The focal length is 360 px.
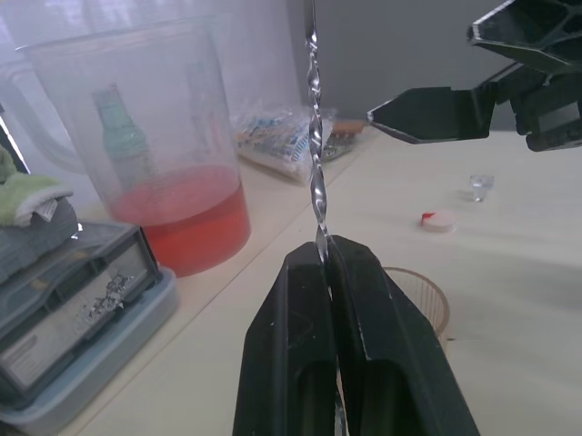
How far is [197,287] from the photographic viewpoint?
401 millimetres

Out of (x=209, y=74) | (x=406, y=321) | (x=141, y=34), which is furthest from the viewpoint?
(x=209, y=74)

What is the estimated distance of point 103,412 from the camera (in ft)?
0.928

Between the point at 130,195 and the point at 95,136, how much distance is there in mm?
65

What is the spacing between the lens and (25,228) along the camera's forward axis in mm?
295

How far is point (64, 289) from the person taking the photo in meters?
0.285

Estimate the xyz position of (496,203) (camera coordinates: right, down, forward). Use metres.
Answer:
(0.254, -0.018, 0.444)

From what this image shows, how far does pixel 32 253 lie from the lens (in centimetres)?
30.3

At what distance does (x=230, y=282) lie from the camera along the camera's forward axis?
40.2 centimetres

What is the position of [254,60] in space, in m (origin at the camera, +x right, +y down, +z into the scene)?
(-0.105, -0.430, 0.973)

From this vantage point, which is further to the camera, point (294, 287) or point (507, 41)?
point (507, 41)

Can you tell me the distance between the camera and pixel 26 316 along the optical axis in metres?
0.259

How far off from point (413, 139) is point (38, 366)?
30.6cm

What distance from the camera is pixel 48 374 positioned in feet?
0.890

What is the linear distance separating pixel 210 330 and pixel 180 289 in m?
0.080

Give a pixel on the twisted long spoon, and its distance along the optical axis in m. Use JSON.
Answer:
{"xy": [316, 167], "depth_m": 0.105}

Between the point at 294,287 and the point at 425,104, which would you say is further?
the point at 425,104
